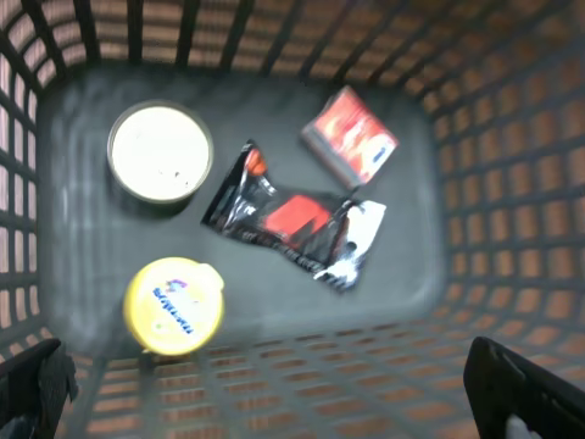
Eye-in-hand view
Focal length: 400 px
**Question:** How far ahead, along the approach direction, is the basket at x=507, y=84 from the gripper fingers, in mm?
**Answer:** around 253 mm

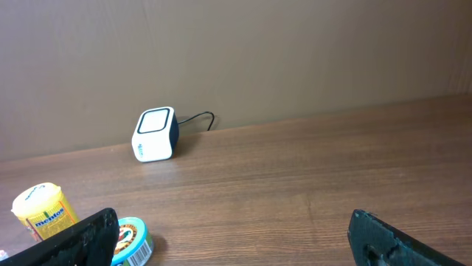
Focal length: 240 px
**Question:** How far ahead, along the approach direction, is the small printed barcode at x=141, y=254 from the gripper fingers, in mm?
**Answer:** around 132 mm

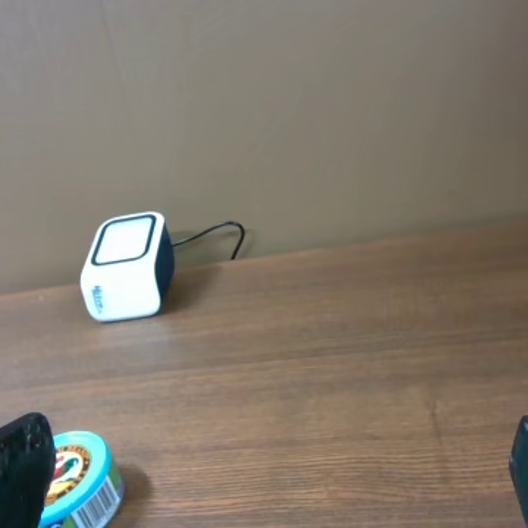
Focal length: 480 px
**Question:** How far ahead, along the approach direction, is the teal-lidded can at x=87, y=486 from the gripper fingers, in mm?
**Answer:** around 135 mm

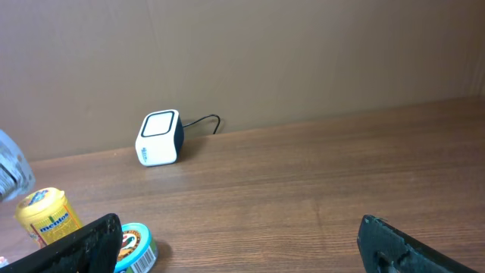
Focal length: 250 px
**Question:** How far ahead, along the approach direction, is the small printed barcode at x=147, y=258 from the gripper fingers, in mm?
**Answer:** around 136 mm

